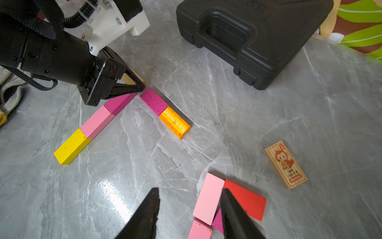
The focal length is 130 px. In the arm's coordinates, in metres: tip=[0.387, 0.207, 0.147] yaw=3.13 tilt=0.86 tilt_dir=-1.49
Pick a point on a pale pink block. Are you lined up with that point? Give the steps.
Pale pink block: pixel (208, 197)
Where the gripper would land if it went straight down: (198, 185)
Error right in the image ≈ 0.014 m
Error up in the image ≈ -0.014 m
Image right, in the arm's axes = (cos(yaw), sin(yaw)) = (cos(3.13), sin(3.13)) = (-1.000, 0.012)
Image up, in the arm's axes = (-sin(yaw), cos(yaw)) = (-0.012, -1.000)
Move = error right × image right + error up × image up = 0.014 × (-1.000, 0.012) + (-0.014) × (-0.012, -1.000) = (-0.014, 0.014) m
Target = tip + move = (0.387, 0.207) + (-0.014, 0.014) = (0.373, 0.221) m
Length of the move = √((-0.014)² + 0.014²) = 0.01980 m
Lined up (within 0.02 m)? 0.01980 < 0.02, so yes
